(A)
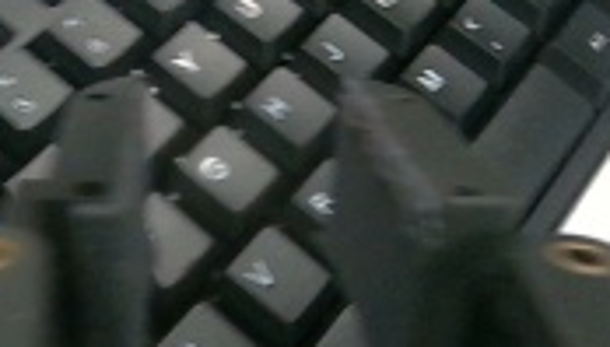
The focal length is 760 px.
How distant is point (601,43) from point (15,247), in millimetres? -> 143 millimeters
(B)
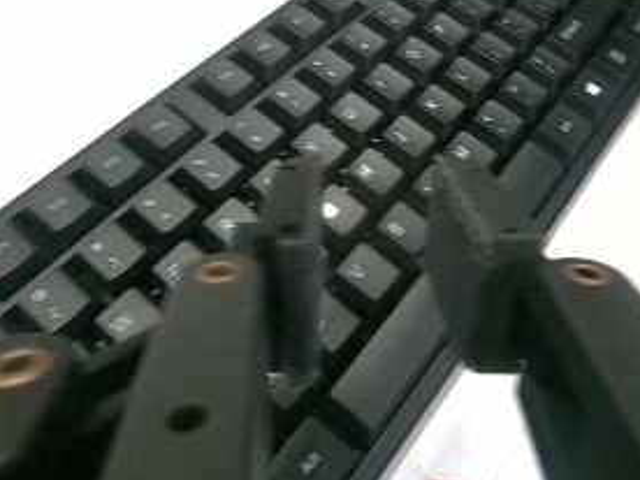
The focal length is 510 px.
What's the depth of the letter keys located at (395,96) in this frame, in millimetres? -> 172 millimeters
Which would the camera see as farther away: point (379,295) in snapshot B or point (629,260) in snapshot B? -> point (629,260) in snapshot B
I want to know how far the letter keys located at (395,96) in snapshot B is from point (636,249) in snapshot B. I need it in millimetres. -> 102 millimeters
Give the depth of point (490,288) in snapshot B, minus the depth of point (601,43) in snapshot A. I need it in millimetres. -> -96 millimeters
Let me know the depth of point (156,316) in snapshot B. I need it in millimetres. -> 132 millimeters
